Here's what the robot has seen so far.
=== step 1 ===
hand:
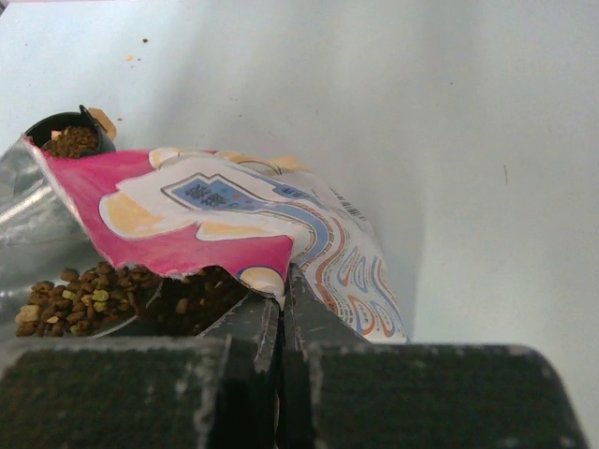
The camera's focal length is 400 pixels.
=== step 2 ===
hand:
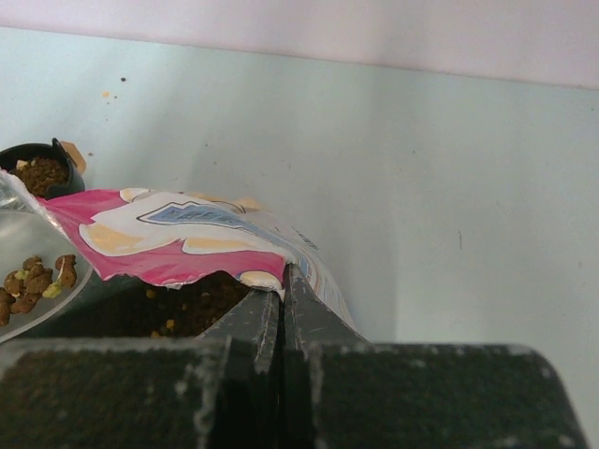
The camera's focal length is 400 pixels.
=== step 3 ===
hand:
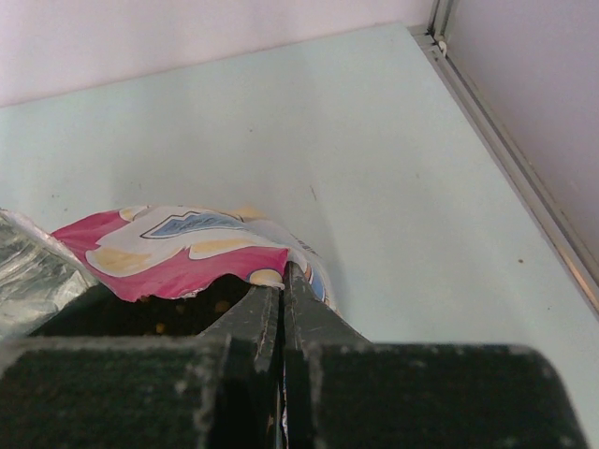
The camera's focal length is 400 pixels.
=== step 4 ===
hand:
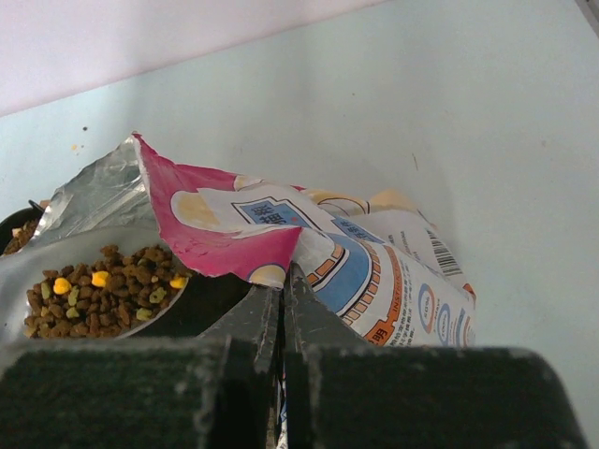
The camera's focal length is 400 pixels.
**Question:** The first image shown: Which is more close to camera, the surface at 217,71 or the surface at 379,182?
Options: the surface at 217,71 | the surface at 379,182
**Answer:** the surface at 379,182

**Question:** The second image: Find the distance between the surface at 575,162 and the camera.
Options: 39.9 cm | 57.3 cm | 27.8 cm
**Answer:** 57.3 cm

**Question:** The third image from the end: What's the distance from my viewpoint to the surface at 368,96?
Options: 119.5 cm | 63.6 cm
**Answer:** 63.6 cm

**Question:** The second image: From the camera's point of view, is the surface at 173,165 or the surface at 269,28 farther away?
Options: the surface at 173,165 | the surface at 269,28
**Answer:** the surface at 269,28

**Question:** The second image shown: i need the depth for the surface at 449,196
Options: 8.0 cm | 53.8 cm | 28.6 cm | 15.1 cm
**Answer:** 53.8 cm

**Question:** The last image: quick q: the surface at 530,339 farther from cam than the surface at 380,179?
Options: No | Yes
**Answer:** No

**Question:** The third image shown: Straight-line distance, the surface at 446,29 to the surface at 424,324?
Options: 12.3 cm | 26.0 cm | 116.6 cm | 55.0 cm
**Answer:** 55.0 cm

